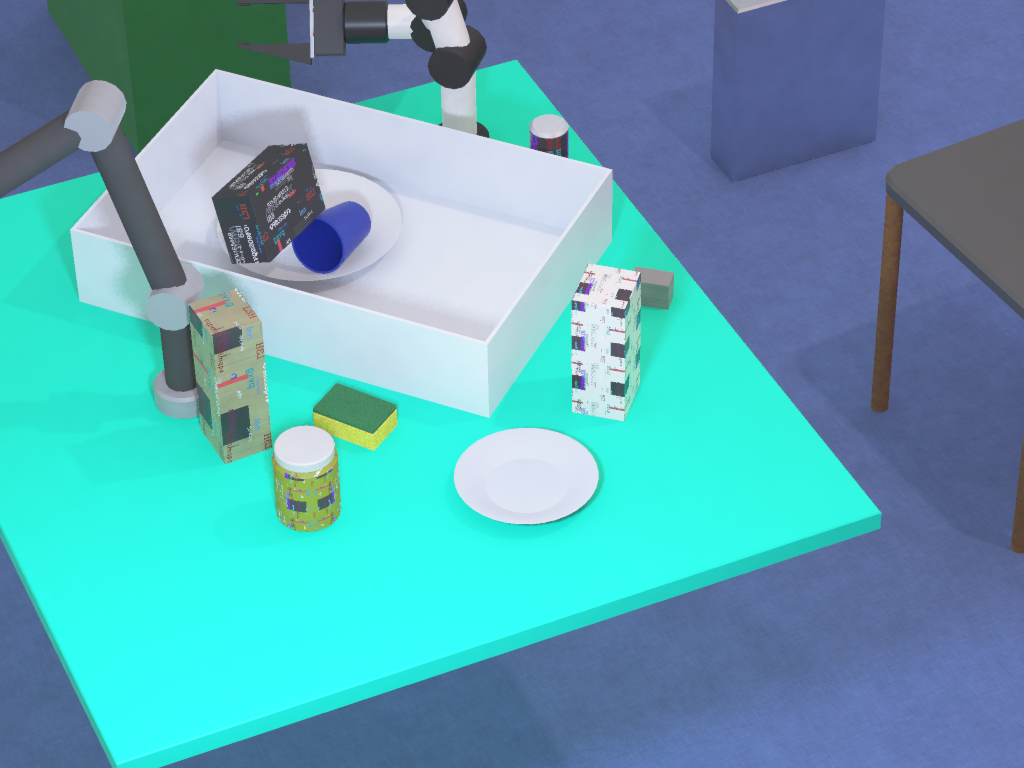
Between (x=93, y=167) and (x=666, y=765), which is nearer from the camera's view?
(x=666, y=765)

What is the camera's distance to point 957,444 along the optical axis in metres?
5.083

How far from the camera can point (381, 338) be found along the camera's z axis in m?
4.082

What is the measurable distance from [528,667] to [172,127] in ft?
3.170

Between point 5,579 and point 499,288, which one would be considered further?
point 5,579

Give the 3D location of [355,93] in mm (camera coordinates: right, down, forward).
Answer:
(-284, -528, 5845)

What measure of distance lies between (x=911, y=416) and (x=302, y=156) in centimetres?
133.9

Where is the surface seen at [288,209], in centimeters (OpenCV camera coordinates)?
(-29.1, -22.7, 418.9)

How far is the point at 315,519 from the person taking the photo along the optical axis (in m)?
3.910

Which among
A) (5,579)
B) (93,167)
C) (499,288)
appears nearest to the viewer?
(499,288)

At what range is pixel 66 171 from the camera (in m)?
5.676

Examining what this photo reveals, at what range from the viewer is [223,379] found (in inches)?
155.16

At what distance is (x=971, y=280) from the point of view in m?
5.400

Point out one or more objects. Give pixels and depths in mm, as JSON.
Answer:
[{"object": "sponge", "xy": [355, 416], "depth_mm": 4040}, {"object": "plate", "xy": [526, 476], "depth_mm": 3994}]

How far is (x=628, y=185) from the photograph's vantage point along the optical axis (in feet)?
18.433

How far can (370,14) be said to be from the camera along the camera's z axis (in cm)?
447.2

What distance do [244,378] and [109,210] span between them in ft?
1.463

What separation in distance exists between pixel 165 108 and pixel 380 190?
1.328 m
